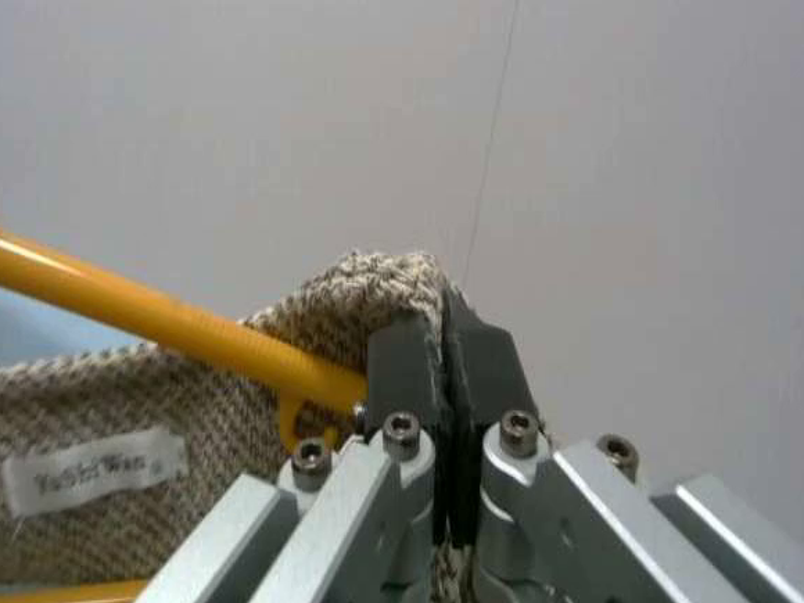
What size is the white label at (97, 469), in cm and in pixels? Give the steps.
Real span ≈ 6.1 cm
Endpoints: (6, 489), (185, 452)
Span in pixels = √((185 - 6)² + (489 - 452)²) = 183 px
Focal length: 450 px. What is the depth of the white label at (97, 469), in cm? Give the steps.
Distance = focal length × real span / span in pixels = 450 × 6.1 / 183 = 15.0 cm
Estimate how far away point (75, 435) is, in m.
0.148
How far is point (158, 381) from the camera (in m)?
0.147
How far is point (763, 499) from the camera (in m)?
0.499
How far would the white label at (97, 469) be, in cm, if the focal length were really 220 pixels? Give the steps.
Distance = focal length × real span / span in pixels = 220 × 6.1 / 183 = 7.3 cm
